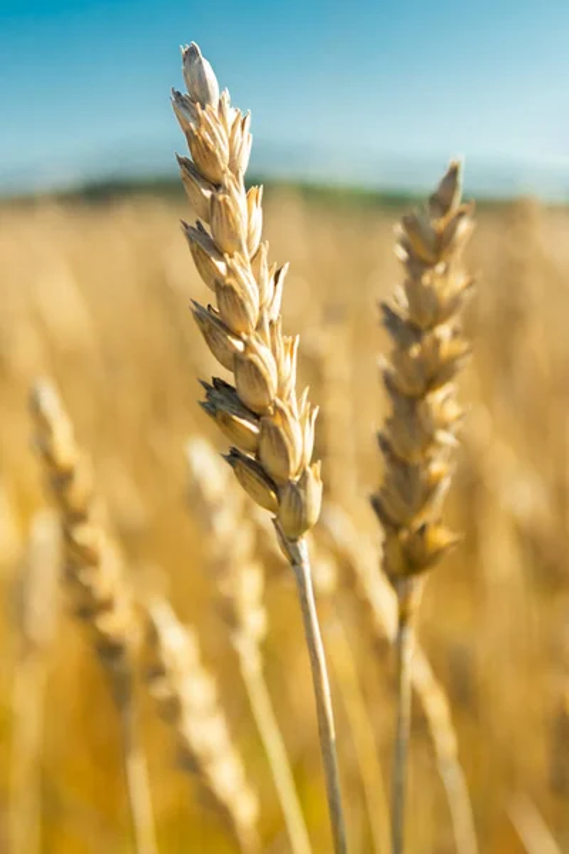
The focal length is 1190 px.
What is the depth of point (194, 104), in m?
0.184
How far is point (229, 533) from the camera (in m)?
0.288
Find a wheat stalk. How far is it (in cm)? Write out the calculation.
Position in the image: (421, 671)
Endpoints: (330, 505), (475, 853)
Span in the image = √((475 - 330)² + (853 - 505)²) = 377 px
True span ≈ 9.4 cm
Distance = focal length × true span / span in the image = 1190 × 9.4 / 377 = 29.7 cm
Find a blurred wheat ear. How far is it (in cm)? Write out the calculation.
Position in the image: (198, 722)
Endpoints: (150, 599), (255, 853)
Span in the image = √((255 - 150)² + (853 - 599)²) = 275 px
True span ≈ 6.5 cm
Distance = focal length × true span / span in the image = 1190 × 6.5 / 275 = 28.1 cm
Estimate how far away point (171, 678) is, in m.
0.280
